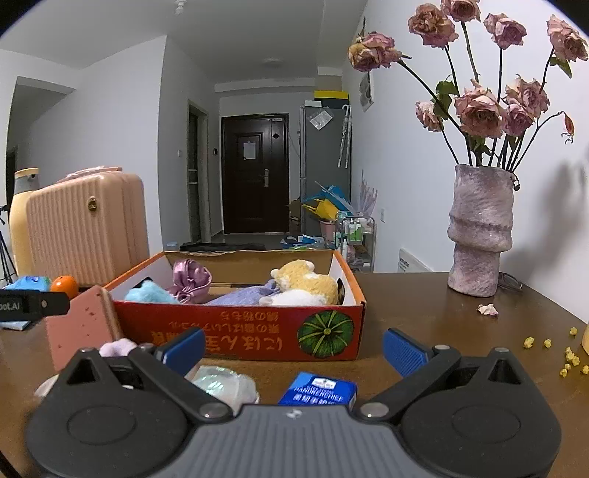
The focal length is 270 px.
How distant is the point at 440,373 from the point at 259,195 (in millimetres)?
4886

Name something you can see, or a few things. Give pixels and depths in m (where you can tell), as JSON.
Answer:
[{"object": "pink sponge", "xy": [79, 331], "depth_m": 0.226}, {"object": "open orange-rimmed cardboard box", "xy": [258, 331], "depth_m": 0.279}, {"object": "shiny purple pouch", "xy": [191, 278], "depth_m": 0.423}, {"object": "clear-wrapped packet", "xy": [225, 384]}, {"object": "blue handkerchief pack", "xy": [318, 390], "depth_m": 0.213}, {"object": "yellow-and-white plush toy", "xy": [306, 283], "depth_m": 0.368}]

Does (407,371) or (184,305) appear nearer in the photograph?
(407,371)

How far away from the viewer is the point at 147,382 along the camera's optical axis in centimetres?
6.7

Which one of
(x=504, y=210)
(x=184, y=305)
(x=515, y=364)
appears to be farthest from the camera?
(x=504, y=210)

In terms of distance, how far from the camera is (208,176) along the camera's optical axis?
3.992m

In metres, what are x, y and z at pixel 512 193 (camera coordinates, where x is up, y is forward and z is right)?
(0.132, 0.372, 0.397)

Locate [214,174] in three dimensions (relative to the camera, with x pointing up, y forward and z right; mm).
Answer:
(1523, 4249, -1346)

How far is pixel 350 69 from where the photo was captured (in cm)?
242.2

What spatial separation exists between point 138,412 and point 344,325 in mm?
246

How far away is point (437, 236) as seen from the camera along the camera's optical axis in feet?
3.358

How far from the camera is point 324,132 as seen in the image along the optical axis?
9.024 ft

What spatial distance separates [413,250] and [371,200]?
2.950 ft

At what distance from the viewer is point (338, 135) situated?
276.0 centimetres

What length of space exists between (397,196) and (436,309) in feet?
4.115

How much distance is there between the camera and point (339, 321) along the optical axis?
0.275 m

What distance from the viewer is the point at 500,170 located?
0.352m

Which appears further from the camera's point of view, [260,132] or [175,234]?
[260,132]
